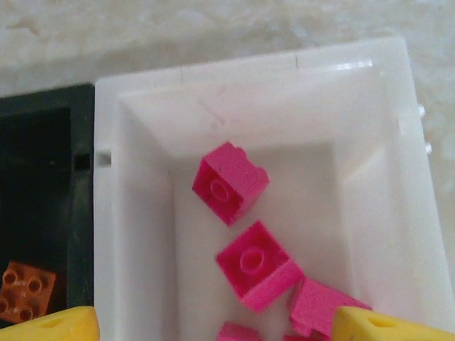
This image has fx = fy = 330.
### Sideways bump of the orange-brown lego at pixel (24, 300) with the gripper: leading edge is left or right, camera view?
left

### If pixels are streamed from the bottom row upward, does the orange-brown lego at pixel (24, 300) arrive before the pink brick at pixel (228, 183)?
yes

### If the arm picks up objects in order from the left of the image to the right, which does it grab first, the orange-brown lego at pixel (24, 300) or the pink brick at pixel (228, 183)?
the orange-brown lego

